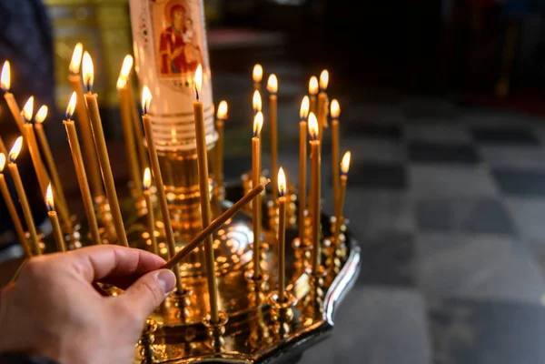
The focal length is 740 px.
1. In the real world, how long is the lit candle near <204, 196>, in millimeters?
180 mm
